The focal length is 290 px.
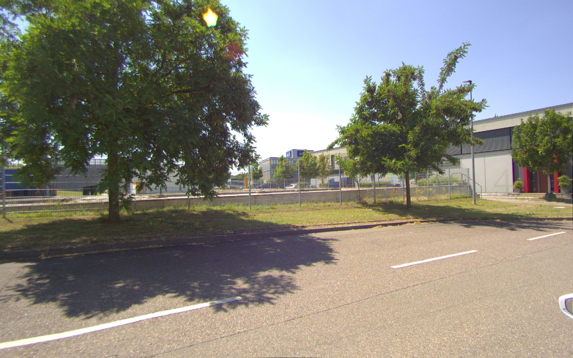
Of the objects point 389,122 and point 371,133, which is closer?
point 371,133

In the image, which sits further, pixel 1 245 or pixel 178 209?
pixel 178 209

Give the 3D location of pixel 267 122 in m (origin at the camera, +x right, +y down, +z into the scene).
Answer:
(-0.62, -1.67, 8.66)

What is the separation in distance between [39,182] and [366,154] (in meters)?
11.8

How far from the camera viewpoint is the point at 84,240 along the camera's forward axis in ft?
21.5

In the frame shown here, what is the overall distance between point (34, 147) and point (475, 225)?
13.5m

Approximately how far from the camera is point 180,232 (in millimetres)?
7889

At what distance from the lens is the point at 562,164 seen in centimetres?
3144

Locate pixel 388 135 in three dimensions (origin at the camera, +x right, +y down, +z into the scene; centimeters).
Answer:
(514, -227, 1510)

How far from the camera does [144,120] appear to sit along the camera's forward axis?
22.1 ft

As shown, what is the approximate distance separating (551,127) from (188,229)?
34.4m

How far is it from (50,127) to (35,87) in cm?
74

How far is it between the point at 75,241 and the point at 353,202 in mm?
12632

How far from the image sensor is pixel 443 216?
12.9 metres

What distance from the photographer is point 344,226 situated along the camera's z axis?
9844 millimetres

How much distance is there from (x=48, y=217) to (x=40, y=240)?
3.08 metres

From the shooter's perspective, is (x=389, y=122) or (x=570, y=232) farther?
(x=389, y=122)

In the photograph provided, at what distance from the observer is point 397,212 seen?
44.0ft

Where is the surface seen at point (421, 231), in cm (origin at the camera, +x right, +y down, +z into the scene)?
(444, 161, 983)

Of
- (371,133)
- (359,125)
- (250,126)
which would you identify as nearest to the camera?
(250,126)

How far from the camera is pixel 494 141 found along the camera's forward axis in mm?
36777

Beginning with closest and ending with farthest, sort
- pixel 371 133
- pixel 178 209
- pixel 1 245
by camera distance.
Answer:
pixel 1 245, pixel 178 209, pixel 371 133

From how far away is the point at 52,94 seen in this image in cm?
542
